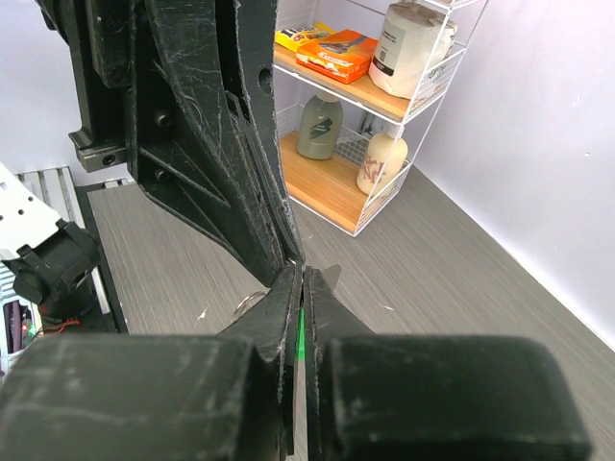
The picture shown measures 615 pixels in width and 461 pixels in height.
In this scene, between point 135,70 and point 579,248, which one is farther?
point 579,248

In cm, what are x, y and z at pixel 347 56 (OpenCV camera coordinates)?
(6.3, -28.5, 61.3)

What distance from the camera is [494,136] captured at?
0.75 metres

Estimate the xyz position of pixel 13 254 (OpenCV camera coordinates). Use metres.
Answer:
(-0.307, 0.026, 0.387)

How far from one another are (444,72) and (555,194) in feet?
1.02

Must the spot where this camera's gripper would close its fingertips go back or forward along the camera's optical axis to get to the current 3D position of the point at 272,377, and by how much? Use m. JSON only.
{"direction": "back", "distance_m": 0.103}

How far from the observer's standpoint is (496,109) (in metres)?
0.73

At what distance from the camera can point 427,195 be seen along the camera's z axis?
855 mm

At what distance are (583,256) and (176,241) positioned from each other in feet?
2.36

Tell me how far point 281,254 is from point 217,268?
18.88 inches

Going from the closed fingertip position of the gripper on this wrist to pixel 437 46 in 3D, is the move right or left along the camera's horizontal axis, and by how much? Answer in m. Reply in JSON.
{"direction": "right", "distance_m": 0.180}

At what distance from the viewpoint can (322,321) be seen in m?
0.09

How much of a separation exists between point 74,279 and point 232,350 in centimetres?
47.9

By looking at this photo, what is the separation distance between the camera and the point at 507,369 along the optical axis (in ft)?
0.11

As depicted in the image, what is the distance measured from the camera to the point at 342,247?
69.3 centimetres

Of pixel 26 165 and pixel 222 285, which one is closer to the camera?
pixel 222 285

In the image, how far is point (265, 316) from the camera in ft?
0.30

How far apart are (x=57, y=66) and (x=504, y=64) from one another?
2.506ft

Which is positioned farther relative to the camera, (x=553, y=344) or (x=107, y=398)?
(x=553, y=344)

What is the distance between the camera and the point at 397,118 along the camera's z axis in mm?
554

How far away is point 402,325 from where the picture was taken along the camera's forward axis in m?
0.60

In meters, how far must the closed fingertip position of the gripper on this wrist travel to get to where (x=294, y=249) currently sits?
0.01

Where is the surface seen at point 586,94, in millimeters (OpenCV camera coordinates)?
(450, -220, 603)

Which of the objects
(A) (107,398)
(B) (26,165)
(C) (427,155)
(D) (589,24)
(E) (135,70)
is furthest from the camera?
(C) (427,155)

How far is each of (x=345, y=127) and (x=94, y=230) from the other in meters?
0.59

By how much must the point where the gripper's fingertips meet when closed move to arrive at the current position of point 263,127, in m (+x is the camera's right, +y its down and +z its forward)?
(-0.015, -0.058, -0.003)

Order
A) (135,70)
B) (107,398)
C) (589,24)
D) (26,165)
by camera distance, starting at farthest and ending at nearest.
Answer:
(26,165) → (589,24) → (135,70) → (107,398)
